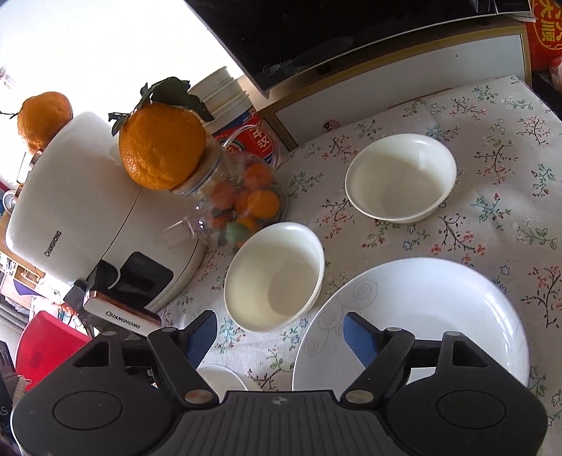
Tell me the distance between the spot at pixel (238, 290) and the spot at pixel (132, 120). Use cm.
approximately 21.6 cm
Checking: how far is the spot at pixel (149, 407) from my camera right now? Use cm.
approximately 4.5 cm
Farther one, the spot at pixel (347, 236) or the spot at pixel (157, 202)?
the spot at pixel (157, 202)
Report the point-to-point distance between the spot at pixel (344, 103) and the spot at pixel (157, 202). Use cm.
approximately 31.8 cm
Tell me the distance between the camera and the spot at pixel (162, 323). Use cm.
approximately 37.5 cm
